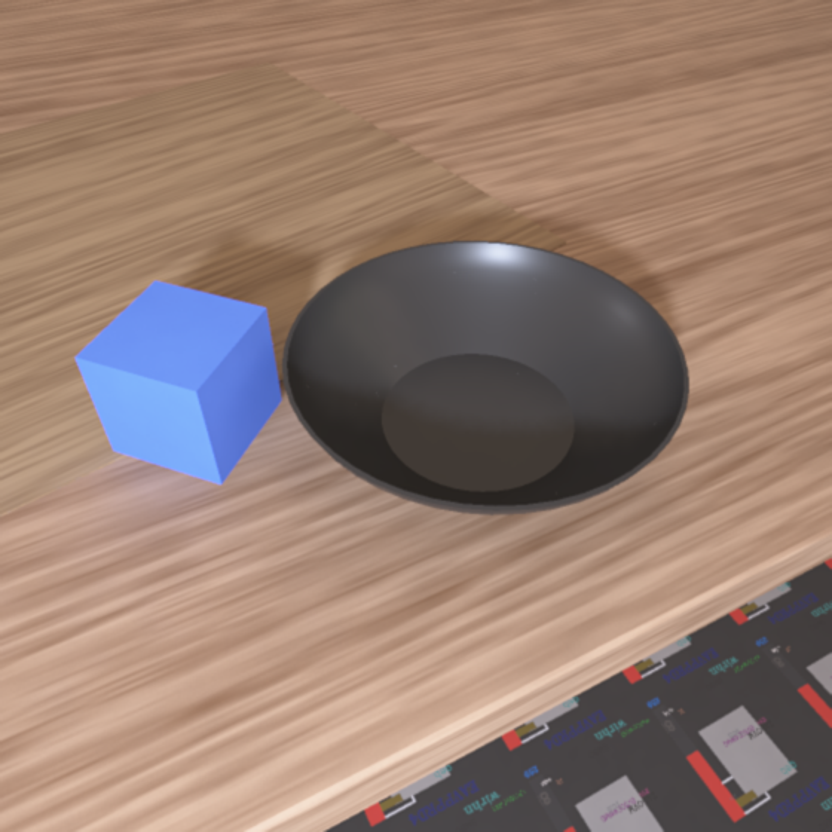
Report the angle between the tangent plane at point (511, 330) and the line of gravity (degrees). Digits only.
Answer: 51
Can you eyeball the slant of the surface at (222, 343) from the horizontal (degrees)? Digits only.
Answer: 1
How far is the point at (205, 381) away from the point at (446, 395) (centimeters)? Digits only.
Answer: 10.9
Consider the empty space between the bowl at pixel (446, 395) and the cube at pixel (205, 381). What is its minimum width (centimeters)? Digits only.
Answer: 0.8
